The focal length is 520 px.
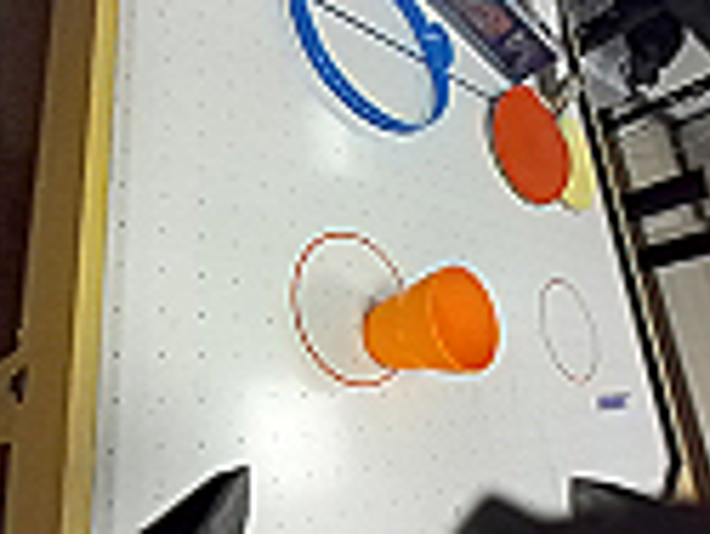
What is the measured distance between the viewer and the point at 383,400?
1.341 ft

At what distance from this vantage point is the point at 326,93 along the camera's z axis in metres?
0.462

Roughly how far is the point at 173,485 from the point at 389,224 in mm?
283

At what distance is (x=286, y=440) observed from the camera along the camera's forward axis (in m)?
0.340

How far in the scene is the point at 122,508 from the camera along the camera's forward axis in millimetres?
262

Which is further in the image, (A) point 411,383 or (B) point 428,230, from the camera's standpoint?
(B) point 428,230

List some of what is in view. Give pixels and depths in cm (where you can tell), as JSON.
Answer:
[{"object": "table", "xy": [434, 320]}, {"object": "orange bowl", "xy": [531, 144], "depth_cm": 68.6}]

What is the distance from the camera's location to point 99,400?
0.878 ft

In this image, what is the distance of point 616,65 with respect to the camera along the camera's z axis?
2006mm

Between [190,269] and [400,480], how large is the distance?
0.226m

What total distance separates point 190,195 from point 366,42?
286mm

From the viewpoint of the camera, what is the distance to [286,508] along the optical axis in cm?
32.6

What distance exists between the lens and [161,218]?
0.320 m

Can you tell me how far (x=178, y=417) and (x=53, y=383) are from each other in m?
0.070

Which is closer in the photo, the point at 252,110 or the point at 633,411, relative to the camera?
the point at 252,110

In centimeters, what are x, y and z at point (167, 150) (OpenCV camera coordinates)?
(-12.5, -7.8, 33.6)

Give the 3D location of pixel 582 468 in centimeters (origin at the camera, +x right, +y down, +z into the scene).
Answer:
(24.6, 22.0, 57.8)

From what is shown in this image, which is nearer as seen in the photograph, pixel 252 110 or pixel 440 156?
pixel 252 110
